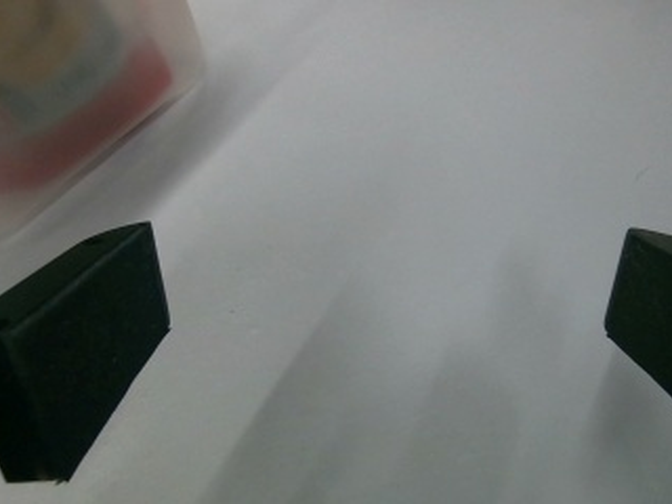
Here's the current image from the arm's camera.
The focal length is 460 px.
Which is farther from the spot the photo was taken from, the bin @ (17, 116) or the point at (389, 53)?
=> The point at (389, 53)
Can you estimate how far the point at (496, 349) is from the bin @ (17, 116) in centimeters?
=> Roughly 17.1 cm
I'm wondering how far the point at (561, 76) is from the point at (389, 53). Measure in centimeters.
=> Roughly 7.0 cm
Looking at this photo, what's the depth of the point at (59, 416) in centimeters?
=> Roughly 6.5 cm
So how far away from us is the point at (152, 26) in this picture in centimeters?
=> Roughly 17.4 cm
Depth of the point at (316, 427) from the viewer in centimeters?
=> Roughly 12.3 cm
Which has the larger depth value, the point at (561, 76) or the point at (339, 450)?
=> The point at (561, 76)
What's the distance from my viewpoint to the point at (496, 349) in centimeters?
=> Roughly 12.4 cm
